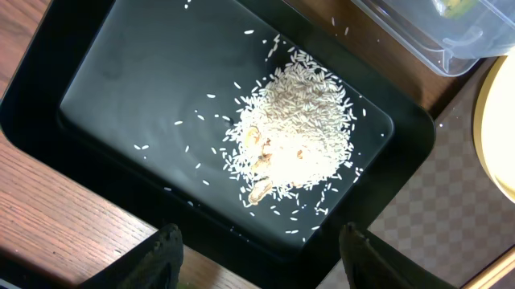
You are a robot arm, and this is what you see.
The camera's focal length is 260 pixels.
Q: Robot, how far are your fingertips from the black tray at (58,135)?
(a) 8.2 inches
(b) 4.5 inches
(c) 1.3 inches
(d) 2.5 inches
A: (a) 8.2 inches
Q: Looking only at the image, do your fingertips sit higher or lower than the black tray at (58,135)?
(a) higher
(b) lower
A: (b) lower
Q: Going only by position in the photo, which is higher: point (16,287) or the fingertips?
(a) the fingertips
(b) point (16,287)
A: (a) the fingertips
